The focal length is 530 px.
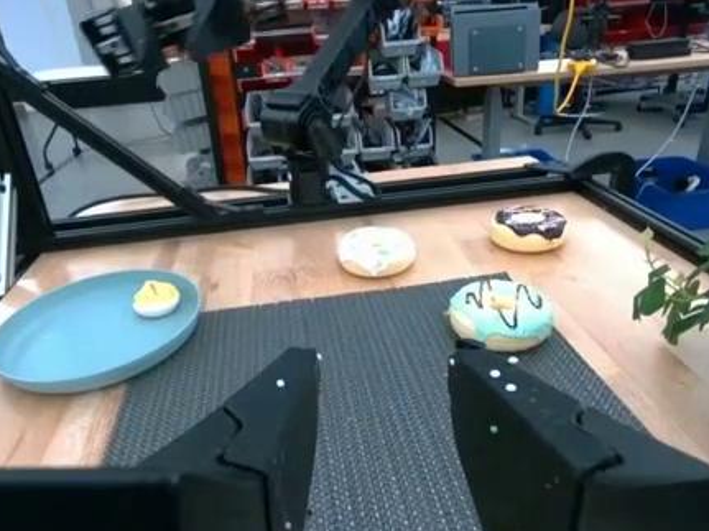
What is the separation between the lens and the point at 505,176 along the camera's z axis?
2.521ft

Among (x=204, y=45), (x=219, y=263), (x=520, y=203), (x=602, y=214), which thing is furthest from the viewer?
(x=520, y=203)

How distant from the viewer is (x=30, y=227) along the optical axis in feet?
2.119

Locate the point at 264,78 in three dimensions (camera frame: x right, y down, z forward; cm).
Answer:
(-39.9, -81.9, 231.7)

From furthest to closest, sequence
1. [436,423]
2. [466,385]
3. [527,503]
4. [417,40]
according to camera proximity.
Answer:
[417,40] > [436,423] > [466,385] > [527,503]

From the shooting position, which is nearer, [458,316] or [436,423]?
[436,423]

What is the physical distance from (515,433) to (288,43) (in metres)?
2.422

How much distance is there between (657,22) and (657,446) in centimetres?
455.2

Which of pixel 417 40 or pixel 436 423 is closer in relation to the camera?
pixel 436 423

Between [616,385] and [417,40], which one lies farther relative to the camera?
[417,40]

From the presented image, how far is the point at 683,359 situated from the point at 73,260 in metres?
0.640

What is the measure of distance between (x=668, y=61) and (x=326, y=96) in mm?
2197

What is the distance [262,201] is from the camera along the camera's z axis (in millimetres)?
732

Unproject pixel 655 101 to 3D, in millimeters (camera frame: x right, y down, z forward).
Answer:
(2467, -1351, 4470)

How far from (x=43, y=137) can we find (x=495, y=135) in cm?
369.1

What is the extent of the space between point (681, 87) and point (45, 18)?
17.194ft

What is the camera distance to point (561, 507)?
0.212ft

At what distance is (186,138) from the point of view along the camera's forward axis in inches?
101.04

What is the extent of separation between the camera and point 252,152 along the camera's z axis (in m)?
2.407

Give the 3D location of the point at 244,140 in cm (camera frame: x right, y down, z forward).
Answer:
(-52.1, -58.7, 248.9)

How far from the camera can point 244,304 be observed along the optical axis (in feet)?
1.707

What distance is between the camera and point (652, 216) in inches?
24.11

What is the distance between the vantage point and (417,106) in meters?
2.221
